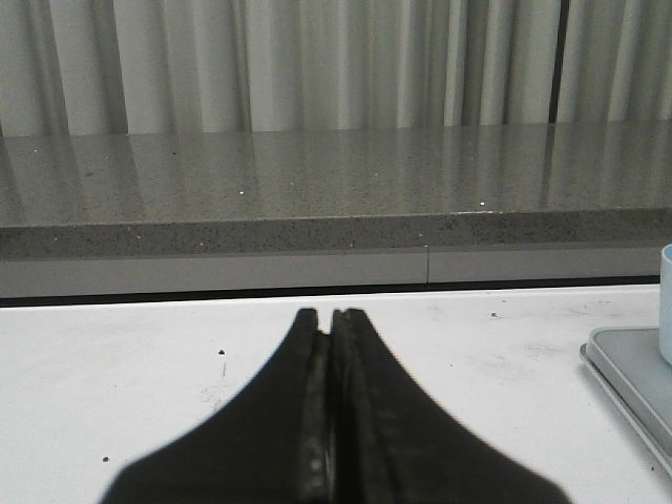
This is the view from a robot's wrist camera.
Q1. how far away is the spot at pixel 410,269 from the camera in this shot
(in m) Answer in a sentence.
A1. The spot at pixel 410,269 lies at roughly 0.60 meters from the camera.

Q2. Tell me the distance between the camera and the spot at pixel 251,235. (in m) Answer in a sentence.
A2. The spot at pixel 251,235 appears at a camera distance of 0.57 meters.

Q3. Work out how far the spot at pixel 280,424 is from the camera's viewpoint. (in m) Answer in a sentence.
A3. The camera is separated from the spot at pixel 280,424 by 0.07 meters.

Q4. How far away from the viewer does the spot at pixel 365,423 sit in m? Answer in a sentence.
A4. Along the camera's viewing axis, the spot at pixel 365,423 is 0.07 meters out.

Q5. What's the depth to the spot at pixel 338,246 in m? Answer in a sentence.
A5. From where the picture was taken, the spot at pixel 338,246 is about 0.58 meters away.

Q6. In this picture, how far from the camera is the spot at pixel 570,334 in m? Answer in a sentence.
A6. The distance from the camera to the spot at pixel 570,334 is 0.50 meters.

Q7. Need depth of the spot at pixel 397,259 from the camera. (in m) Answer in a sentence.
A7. Along the camera's viewing axis, the spot at pixel 397,259 is 0.59 meters out.

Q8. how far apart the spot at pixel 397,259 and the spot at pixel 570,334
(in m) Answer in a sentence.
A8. Between the spot at pixel 397,259 and the spot at pixel 570,334, the distance is 0.19 meters.

